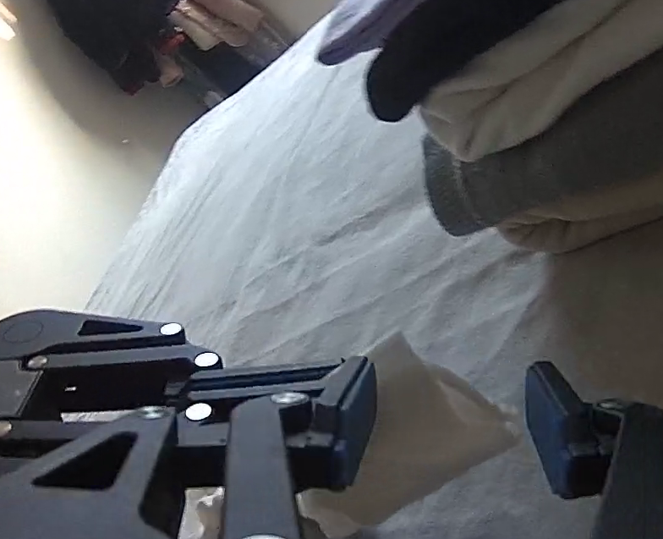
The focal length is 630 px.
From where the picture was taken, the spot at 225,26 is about 2.66 metres away.
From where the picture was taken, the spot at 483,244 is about 0.38 metres away.
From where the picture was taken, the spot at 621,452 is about 0.08 metres away.
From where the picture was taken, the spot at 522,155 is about 0.26 metres away.
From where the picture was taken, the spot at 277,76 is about 1.53 metres away.
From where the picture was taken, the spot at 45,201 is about 2.35 metres away.
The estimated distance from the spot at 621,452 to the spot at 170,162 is 2.01 metres.
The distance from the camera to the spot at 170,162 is 1.97 metres.
